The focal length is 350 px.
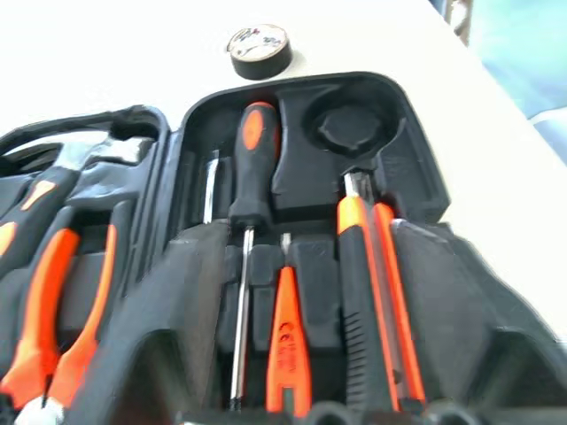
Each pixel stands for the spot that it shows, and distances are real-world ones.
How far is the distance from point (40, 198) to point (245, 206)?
0.12 m

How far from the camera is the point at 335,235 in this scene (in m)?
0.17

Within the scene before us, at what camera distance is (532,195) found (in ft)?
0.57

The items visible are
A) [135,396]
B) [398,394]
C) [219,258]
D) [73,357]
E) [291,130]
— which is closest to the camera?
[135,396]

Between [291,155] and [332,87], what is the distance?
0.187 ft

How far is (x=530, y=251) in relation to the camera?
6.26 inches

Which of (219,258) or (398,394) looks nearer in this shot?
(219,258)

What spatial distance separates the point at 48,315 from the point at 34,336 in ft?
0.03

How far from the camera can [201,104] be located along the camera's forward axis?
21.9 cm

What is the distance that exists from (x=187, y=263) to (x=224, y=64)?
24.1 cm

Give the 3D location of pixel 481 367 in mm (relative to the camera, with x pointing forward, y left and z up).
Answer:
(64, -37, -28)

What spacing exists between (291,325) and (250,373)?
1.00 inches

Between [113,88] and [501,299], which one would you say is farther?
[113,88]

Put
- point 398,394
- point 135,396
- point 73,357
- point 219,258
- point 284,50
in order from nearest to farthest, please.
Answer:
1. point 135,396
2. point 219,258
3. point 398,394
4. point 73,357
5. point 284,50

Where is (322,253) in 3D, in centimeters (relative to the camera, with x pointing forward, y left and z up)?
(15.8, -1.7, -1.8)

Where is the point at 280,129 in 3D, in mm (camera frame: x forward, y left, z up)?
(206, 2, 50)

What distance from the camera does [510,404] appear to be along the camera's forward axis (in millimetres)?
62

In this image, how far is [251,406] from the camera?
0.14 meters

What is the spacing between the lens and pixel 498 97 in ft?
0.69

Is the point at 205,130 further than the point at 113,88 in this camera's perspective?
No

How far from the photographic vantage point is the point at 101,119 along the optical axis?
0.23m

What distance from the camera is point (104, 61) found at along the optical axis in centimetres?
30.3

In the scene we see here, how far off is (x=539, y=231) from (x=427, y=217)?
5.7 cm
